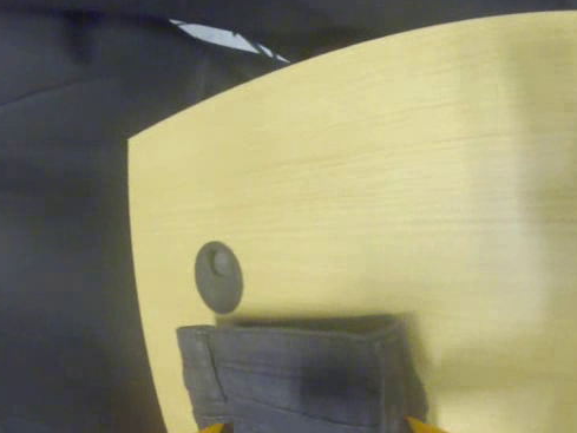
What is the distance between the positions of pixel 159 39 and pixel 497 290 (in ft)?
1.75

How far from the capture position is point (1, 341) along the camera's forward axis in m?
0.33

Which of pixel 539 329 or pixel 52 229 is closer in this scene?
pixel 539 329

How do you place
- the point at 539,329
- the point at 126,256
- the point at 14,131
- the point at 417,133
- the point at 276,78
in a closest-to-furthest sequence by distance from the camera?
the point at 539,329, the point at 417,133, the point at 276,78, the point at 14,131, the point at 126,256

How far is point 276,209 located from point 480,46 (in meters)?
0.17

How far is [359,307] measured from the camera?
0.682 ft

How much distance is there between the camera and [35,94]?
0.37m

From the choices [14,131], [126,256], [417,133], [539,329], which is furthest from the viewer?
[126,256]

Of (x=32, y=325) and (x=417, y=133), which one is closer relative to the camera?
(x=417, y=133)

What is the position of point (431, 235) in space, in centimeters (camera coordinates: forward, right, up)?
(18.4, 7.3, -1.0)

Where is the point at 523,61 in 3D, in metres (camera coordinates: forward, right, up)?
(0.155, 0.118, 0.097)

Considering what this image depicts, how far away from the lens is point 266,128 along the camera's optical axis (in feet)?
0.85

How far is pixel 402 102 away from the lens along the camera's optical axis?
198 millimetres

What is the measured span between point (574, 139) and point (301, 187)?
160mm

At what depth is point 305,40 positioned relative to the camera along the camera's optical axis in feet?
1.60

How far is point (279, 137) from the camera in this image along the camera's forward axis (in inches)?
9.85

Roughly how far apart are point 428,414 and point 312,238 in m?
0.14

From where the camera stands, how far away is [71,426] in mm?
368

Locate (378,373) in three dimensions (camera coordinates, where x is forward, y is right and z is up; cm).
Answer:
(16.7, 4.4, -8.7)

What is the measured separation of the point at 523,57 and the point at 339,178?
0.13 metres

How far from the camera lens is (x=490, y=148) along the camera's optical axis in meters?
0.17

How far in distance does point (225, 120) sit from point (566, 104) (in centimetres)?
23.2

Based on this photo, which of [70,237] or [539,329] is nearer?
[539,329]
